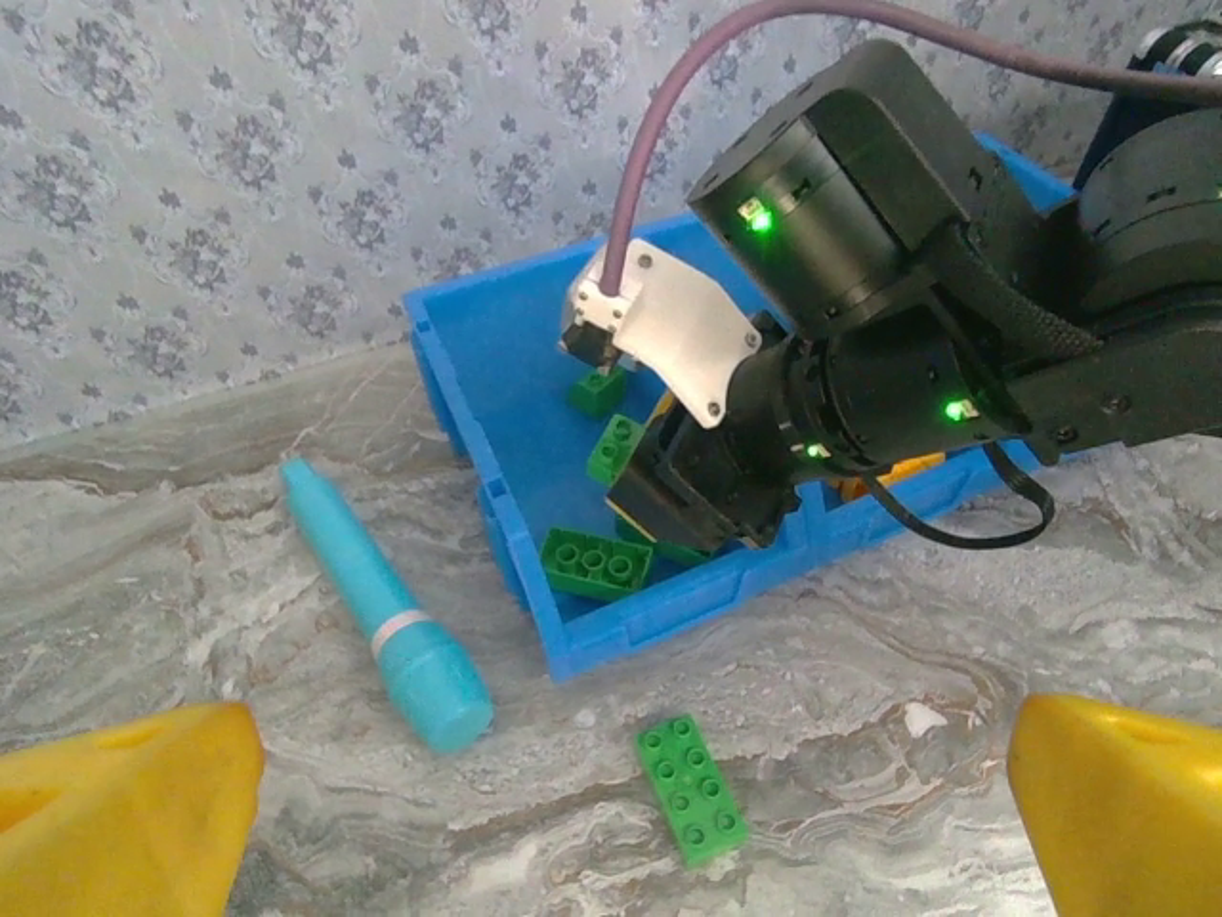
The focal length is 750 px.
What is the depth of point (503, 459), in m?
0.518
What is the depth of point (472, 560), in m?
0.470
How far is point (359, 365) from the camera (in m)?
0.591
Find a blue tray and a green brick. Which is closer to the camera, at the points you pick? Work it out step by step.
Blue tray: at (499, 377), depth ≈ 52.5 cm
Green brick: at (707, 822), depth ≈ 34.9 cm
Compare the depths: 34.9 < 52.5
Answer: green brick
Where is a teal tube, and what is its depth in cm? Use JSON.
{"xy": [434, 686], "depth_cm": 37.0}
